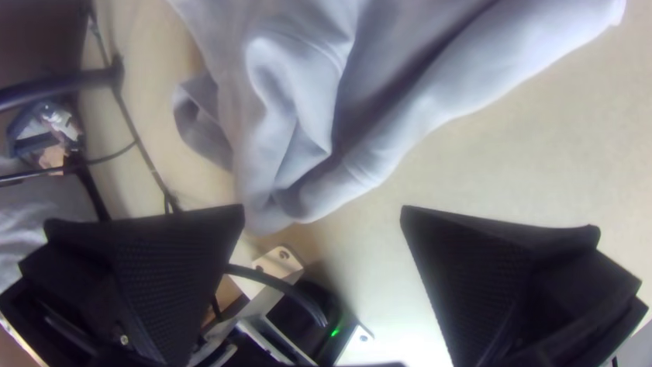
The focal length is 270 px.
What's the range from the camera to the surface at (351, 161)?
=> It's 10.6 centimeters away.
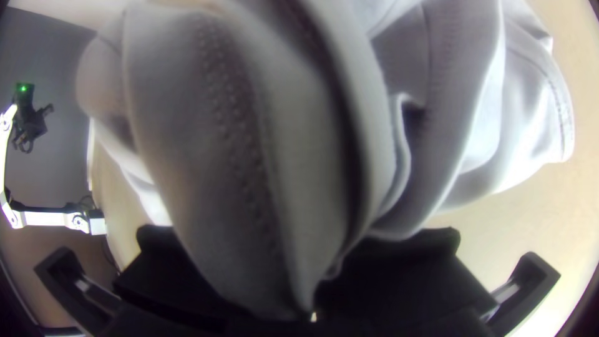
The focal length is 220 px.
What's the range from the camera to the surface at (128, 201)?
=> It's 27.5 centimeters away.
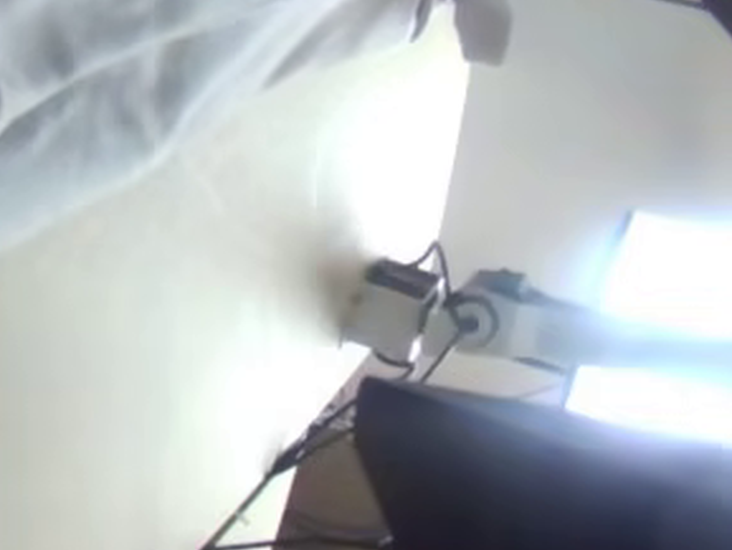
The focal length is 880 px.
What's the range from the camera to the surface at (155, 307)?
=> It's 38.1 centimeters away.
